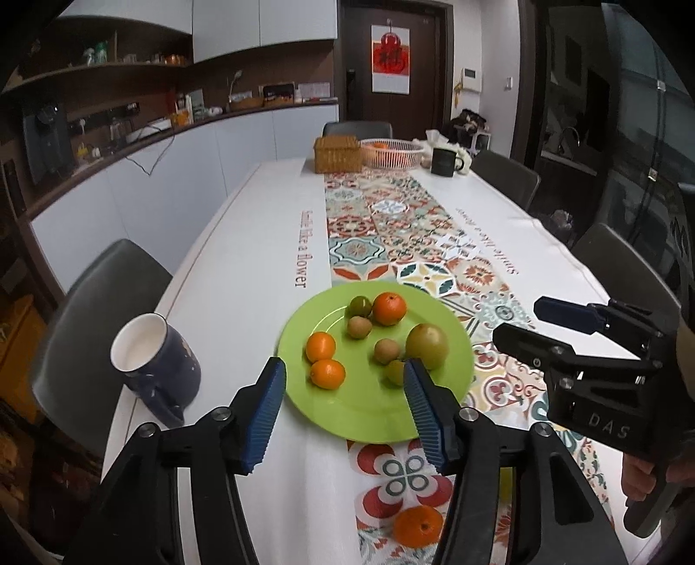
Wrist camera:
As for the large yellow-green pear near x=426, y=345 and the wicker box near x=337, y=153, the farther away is the wicker box.
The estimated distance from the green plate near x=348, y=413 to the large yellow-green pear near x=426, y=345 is one hundred one millimetres.
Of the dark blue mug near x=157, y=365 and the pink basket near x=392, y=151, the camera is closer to the dark blue mug.
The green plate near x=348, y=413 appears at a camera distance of two hundred thirty-five millimetres.
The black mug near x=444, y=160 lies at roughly seven hundred eighty-seven millimetres from the camera.
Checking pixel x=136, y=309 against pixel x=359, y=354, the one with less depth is pixel x=359, y=354.
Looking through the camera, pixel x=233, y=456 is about sixty-one millimetres away.
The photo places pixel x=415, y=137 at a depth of two thousand seventy-one millimetres.
